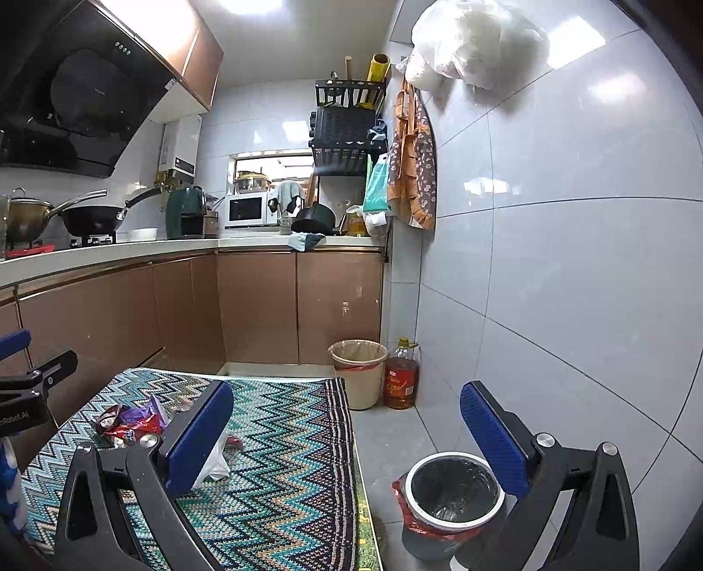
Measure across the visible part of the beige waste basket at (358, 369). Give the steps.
Actual size ≈ 34.3 cm
Opposite edges: (353, 339), (376, 402)
Size in pixels = √((376 - 353)² + (402 - 339)²) = 67 px
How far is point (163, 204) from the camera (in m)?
1.469
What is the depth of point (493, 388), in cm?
62.9
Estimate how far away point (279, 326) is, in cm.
146.4
